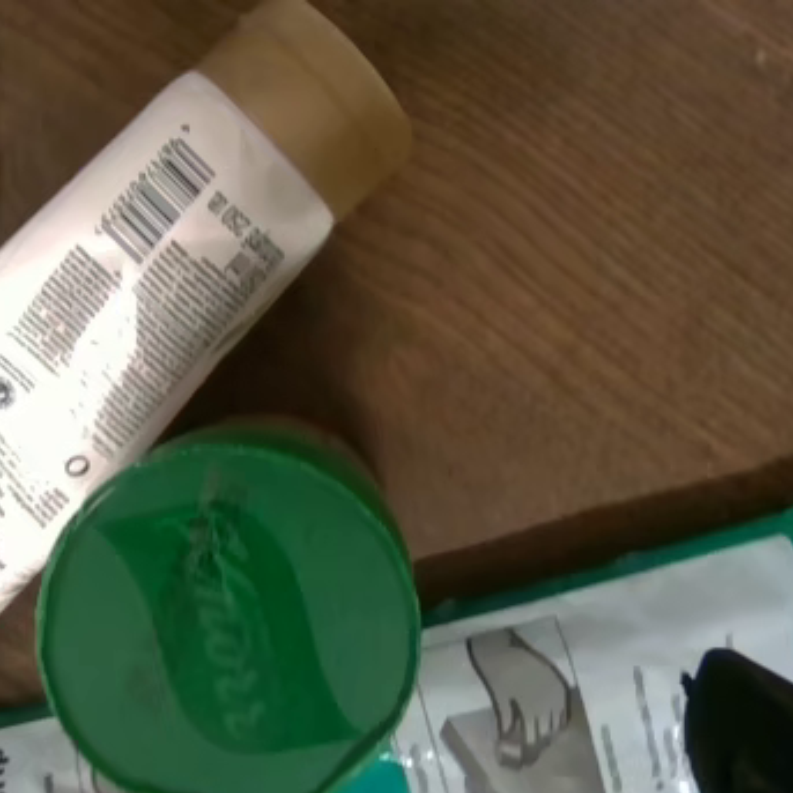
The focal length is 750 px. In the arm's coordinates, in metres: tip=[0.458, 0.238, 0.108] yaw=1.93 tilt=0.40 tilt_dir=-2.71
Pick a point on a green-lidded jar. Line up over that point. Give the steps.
Green-lidded jar: pixel (232, 602)
Going straight down, the gripper lands at: (298, 616)
Gap right in the image ≈ -0.011 m
Gap up in the image ≈ 0.002 m
Image right, in the arm's axes = (cos(yaw), sin(yaw)) = (cos(1.93), sin(1.93)) = (-0.352, 0.936)
Image up, in the arm's axes = (-sin(yaw), cos(yaw)) = (-0.936, -0.352)
Move = gap right · image right + gap up · image up = -0.011 · (-0.352, 0.936) + 0.002 · (-0.936, -0.352) = (0.002, -0.011) m
Target = tip + move = (0.458, 0.238) + (0.002, -0.011) = (0.460, 0.227) m
Distance to move = √(0.002² + (-0.011)²) = 0.011 m
Already lined up (within 0.02 m)? 0.011 < 0.02, so yes
